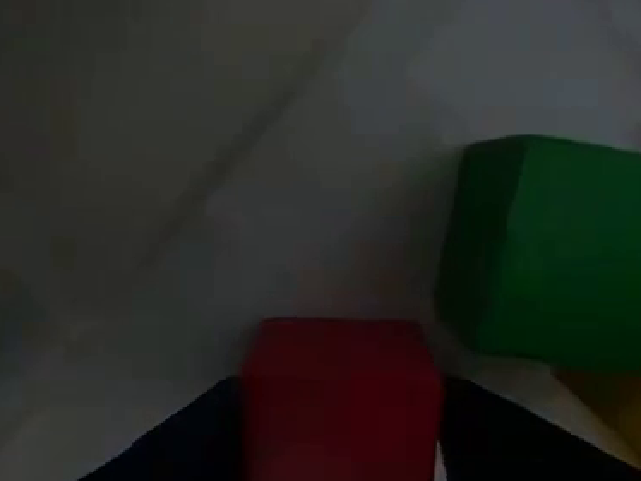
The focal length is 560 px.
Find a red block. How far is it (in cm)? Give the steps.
Position in the image: (340, 384)
Opposite edges: (244, 434), (436, 438)
Size in the image = sqrt((436 - 244)^2 + (438 - 434)^2) = 192 px
Real size: about 2.9 cm
Depth = focal length * real size / size in the image = 560 * 2.9 / 192 = 8.5 cm
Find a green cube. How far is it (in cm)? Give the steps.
Position in the image: (595, 228)
Opposite edges: (572, 367), (609, 148)
Size in the image = sqrt((609 - 572)^2 + (367 - 148)^2) = 222 px
Real size: about 2.9 cm
Depth = focal length * real size / size in the image = 560 * 2.9 / 222 = 7.3 cm
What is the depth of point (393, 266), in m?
0.104
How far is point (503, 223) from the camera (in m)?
0.073
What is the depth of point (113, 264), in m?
0.107
